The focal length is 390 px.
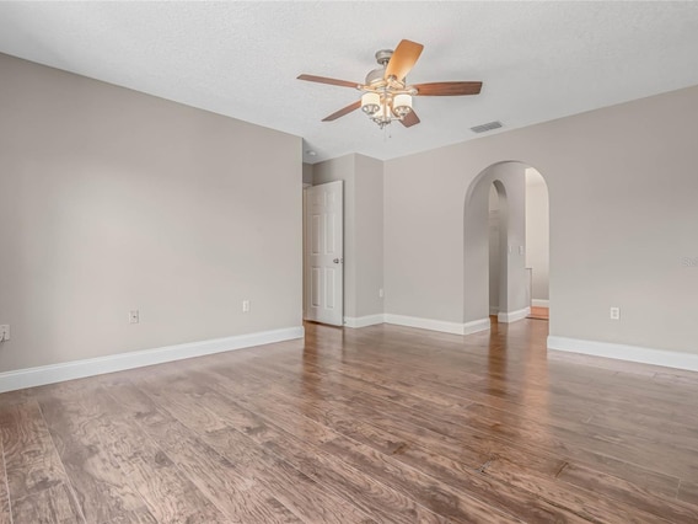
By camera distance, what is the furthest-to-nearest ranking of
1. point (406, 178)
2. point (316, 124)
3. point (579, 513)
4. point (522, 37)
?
point (406, 178)
point (316, 124)
point (522, 37)
point (579, 513)

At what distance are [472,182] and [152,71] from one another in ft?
12.5

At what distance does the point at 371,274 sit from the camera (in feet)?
19.4

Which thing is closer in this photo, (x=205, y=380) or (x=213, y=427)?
(x=213, y=427)

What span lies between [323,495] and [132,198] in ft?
10.1

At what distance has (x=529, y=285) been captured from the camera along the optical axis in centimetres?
704

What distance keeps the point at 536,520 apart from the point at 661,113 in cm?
396

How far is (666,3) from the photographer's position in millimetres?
2404

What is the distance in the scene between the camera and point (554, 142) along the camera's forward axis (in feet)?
14.6

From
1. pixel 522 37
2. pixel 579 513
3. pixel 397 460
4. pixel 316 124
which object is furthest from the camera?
pixel 316 124

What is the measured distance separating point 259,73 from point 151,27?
0.86 metres

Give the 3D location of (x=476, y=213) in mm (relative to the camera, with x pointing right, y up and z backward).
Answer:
(1755, 673, -5493)

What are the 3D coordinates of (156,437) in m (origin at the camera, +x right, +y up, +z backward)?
(-1.09, -0.99, -2.16)

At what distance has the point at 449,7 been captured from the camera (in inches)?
94.4

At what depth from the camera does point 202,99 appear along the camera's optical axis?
373 cm

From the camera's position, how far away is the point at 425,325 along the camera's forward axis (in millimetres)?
5601

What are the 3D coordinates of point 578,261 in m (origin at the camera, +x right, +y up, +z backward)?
(2.47, 0.01, -4.32)

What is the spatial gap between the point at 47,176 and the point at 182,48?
4.96 feet

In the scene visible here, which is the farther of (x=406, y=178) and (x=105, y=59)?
(x=406, y=178)

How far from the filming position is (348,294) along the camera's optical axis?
18.7 feet

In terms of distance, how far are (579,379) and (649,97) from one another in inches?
108

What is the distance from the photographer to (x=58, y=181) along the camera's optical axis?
3.10 metres

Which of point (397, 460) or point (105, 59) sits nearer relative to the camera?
point (397, 460)
